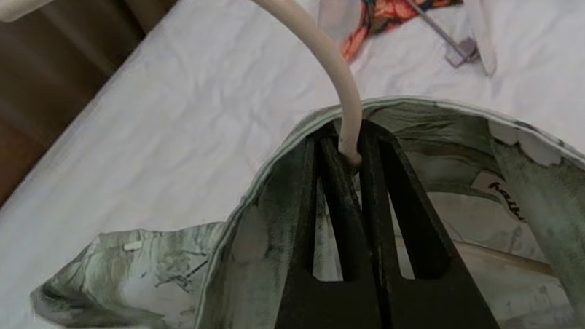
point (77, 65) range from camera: 69.2 inches
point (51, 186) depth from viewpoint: 33.1 inches
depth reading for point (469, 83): 28.1 inches
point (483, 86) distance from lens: 27.8 inches
